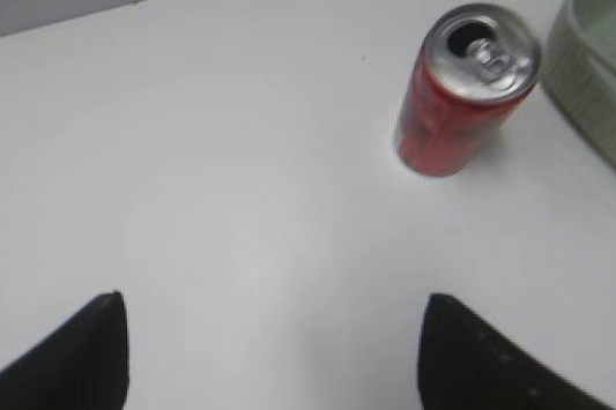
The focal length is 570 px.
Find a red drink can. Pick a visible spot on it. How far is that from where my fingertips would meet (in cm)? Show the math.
Where the fingertips would meet: at (272, 339), depth ~ 12.0 cm
Red drink can: at (464, 88), depth ~ 26.8 cm
Ahead = object depth - fingertip depth = 26.8 - 12.0 = 14.8 cm
Right of the fingertips ~ 9.3 cm
Down from the fingertips ~ -7.9 cm
Straight-line distance = sqrt(ahead**2 + right**2 + down**2) = sqrt(14.8**2 + 9.3**2 + (-7.9)**2) = 19.2 cm
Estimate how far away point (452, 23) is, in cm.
27.6
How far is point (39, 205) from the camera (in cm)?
42.9
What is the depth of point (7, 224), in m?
0.428
